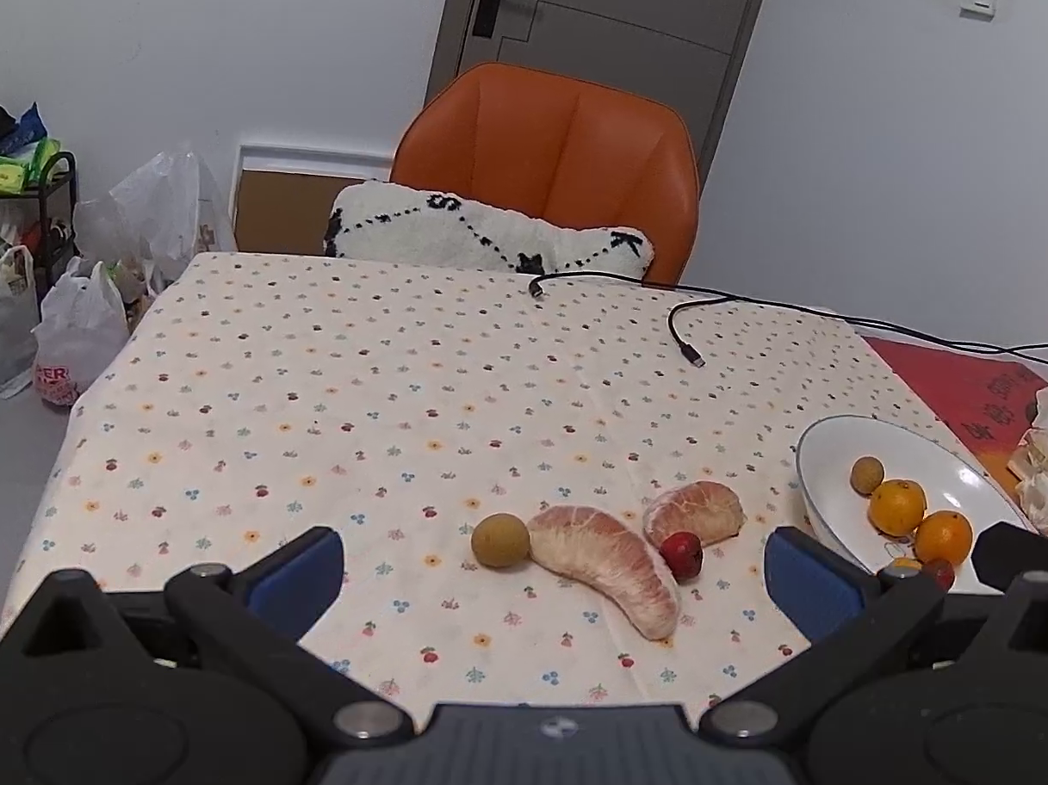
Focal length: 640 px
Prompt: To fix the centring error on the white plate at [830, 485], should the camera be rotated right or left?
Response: Right

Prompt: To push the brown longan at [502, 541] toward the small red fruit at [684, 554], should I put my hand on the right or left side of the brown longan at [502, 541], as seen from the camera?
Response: Left

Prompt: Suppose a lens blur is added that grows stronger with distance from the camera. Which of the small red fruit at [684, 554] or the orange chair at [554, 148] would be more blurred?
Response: The orange chair

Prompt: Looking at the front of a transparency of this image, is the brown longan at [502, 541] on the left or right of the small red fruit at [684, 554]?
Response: Left

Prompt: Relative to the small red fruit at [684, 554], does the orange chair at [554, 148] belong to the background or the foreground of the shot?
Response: The background

